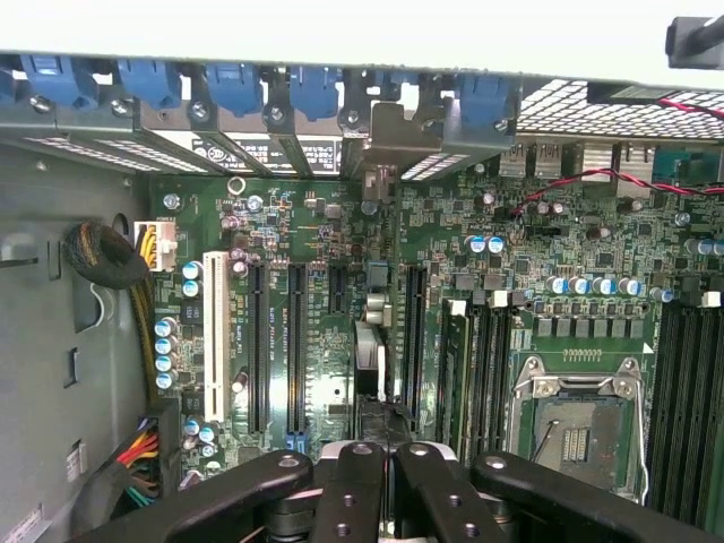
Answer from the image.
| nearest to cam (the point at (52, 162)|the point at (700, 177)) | The point at (52, 162) |
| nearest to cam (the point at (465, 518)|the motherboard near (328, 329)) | The point at (465, 518) |
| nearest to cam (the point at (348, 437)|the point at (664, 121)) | The point at (664, 121) |
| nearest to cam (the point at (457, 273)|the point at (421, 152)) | The point at (421, 152) |
